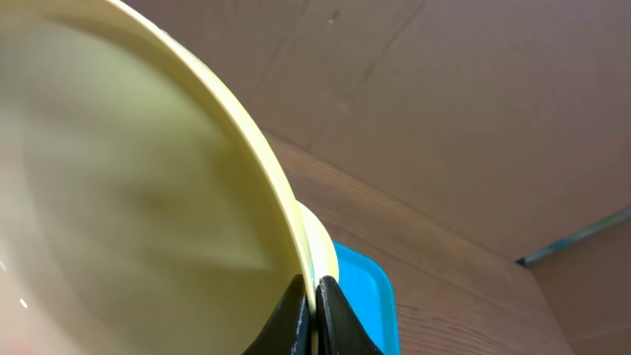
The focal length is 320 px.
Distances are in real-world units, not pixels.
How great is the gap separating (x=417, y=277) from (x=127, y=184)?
21.86 inches

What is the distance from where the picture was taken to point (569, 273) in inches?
31.59

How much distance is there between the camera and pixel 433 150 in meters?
0.627

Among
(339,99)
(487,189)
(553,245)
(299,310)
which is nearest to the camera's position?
(299,310)

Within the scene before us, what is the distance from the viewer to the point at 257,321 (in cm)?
11.1

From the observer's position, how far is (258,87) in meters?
0.554

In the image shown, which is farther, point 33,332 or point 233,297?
point 33,332

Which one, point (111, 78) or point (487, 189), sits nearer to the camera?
point (111, 78)

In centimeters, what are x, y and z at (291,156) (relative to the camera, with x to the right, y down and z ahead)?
(-4.0, -3.7, 59.8)

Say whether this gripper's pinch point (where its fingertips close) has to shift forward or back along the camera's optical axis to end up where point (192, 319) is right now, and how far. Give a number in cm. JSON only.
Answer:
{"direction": "forward", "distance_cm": 2.7}

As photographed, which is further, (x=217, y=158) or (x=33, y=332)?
(x=33, y=332)

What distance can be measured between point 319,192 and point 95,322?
454 mm

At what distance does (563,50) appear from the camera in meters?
0.500

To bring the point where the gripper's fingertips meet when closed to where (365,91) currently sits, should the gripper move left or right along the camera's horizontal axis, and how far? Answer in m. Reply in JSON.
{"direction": "right", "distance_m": 0.091}

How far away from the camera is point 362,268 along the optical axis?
50.4 cm

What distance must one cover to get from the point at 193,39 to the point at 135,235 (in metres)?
0.467

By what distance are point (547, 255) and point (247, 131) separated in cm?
103.1

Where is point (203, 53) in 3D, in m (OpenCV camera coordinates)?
(-0.178, -0.200, 0.519)

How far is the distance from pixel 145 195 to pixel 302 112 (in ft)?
1.595

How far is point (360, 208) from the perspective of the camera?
2.009 ft

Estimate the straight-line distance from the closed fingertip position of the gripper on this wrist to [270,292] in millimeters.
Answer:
18

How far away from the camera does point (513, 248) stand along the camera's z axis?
818 mm

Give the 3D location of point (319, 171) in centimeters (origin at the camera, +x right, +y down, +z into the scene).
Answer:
(1.4, -1.0, 61.9)

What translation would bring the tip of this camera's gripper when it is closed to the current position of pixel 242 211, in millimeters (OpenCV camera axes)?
(-22, -24, 7)

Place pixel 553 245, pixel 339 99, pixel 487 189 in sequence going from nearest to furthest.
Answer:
pixel 339 99
pixel 487 189
pixel 553 245

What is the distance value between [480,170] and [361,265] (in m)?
0.344

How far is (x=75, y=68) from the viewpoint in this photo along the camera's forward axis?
0.331ft
